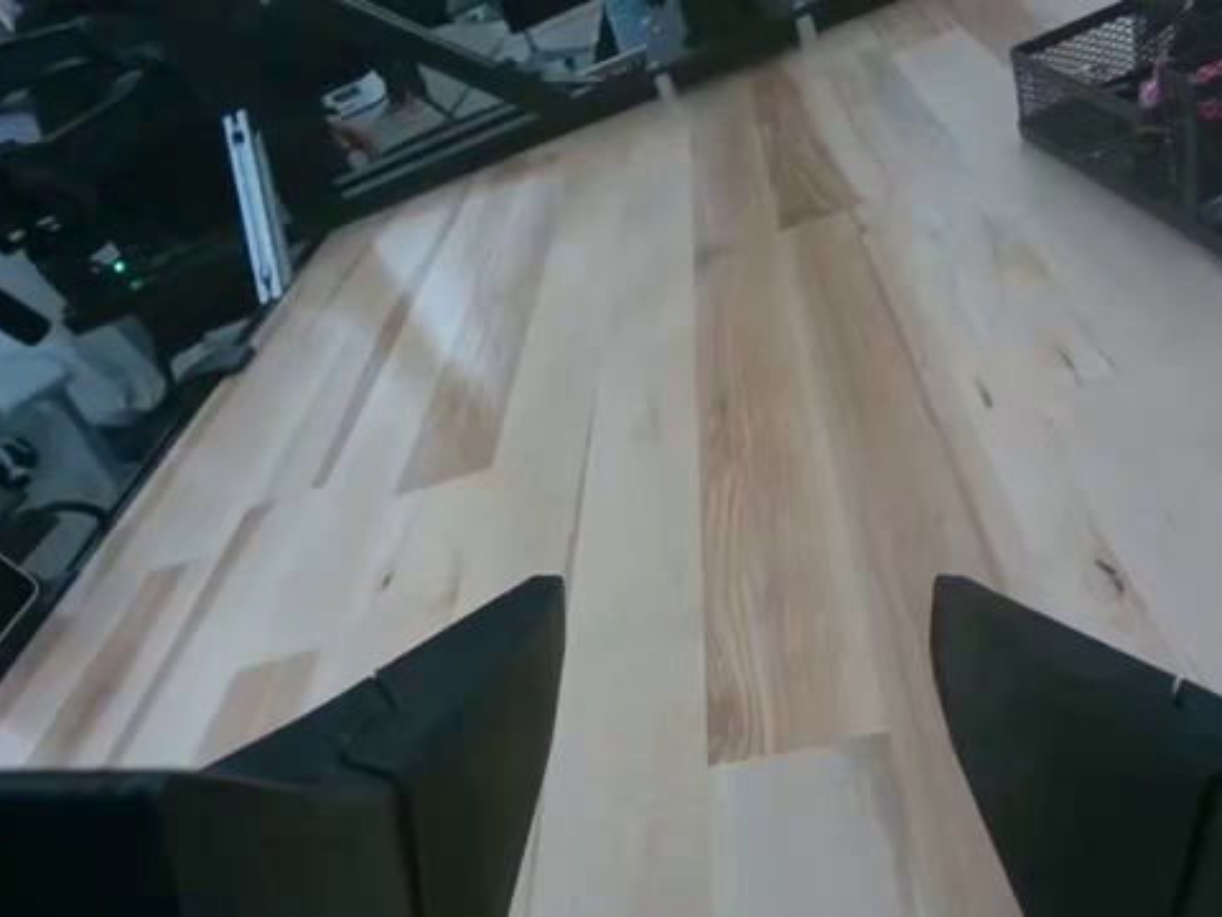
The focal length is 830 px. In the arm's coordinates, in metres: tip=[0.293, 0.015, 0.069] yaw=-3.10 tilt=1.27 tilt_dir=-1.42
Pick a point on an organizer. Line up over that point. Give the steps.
Organizer: pixel (1179, 90)
Where the gripper would land: (874, 890)
Error right in the image: about 0.145 m
Error up in the image: about 0.199 m
Image right, in the arm's axes = (cos(yaw), sin(yaw)) = (cos(-3.10), sin(-3.10)) = (-0.999, -0.042)
Image up, in the arm's axes = (-sin(yaw), cos(yaw)) = (0.042, -0.999)
Move = error right * image right + error up * image up = 0.145 * (-0.999, -0.042) + 0.199 * (0.042, -0.999) = (-0.136, -0.205) m
New position = tip + move = (0.293, 0.015) + (-0.136, -0.205) = (0.157, -0.190) m
Length of the move = sqrt((-0.136)^2 + (-0.205)^2) = 0.246 m
Lined up before the move (within 0.02 m)? 0.246 >= 0.02, so no
